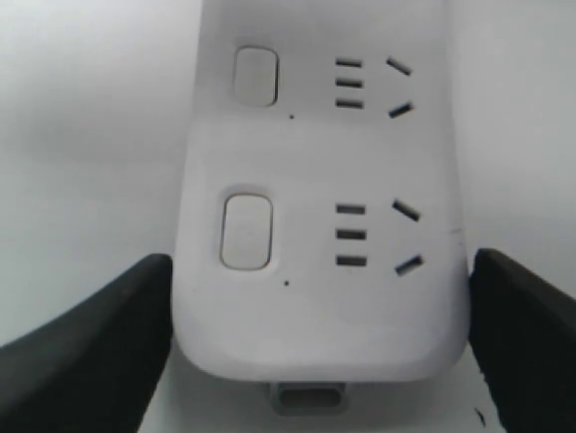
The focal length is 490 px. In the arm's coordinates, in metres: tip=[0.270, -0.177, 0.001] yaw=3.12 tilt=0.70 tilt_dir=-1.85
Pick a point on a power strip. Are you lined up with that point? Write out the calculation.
Power strip: at (322, 265)
Where the gripper would land if lowered straight down: (324, 307)
Offset right in the image ≈ -0.002 m
Offset up in the image ≈ 0.009 m
Image right, in the arm's axes = (cos(yaw), sin(yaw)) = (cos(3.12), sin(3.12)) = (-1.000, 0.022)
Image up, in the arm's axes = (-sin(yaw), cos(yaw)) = (-0.022, -1.000)
Move = offset right × image right + offset up × image up = -0.002 × (-1.000, 0.022) + 0.009 × (-0.022, -1.000) = (0.002, -0.009) m
Target = tip + move = (0.270, -0.177) + (0.002, -0.009) = (0.272, -0.186) m
Distance to move = √(0.002² + (-0.009)²) = 0.009 m
Lined up (within 0.02 m)? 0.009 < 0.02, so yes
